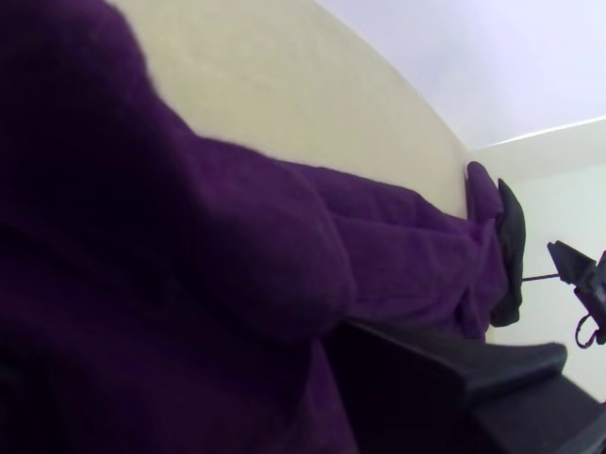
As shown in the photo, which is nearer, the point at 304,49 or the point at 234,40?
the point at 234,40

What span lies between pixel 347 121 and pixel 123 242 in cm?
20.3

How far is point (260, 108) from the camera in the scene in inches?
6.45

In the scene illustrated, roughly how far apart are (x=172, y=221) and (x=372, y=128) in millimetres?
236

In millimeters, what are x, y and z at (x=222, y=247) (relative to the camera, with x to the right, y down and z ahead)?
(-19, 5, 77)

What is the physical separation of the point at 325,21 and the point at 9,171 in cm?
28.1

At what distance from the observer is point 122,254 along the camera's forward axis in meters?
0.070

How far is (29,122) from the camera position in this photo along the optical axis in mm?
53

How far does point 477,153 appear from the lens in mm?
1178

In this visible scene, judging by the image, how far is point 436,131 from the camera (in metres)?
0.492

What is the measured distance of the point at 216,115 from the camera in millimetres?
139

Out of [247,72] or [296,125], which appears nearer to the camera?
[247,72]

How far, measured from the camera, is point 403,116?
0.358 metres

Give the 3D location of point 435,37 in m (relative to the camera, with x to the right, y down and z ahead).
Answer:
(0.261, -0.344, 0.492)

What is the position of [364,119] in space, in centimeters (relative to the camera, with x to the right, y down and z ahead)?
(5.4, -9.1, 26.3)

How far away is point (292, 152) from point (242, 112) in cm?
3.8

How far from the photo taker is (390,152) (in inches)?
11.66

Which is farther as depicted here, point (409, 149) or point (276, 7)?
point (409, 149)

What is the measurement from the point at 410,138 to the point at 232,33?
0.855ft

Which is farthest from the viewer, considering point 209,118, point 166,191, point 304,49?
point 304,49

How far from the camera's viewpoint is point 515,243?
0.581 metres

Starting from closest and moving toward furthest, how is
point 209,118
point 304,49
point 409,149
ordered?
1. point 209,118
2. point 304,49
3. point 409,149

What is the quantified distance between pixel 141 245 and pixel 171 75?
8.9cm
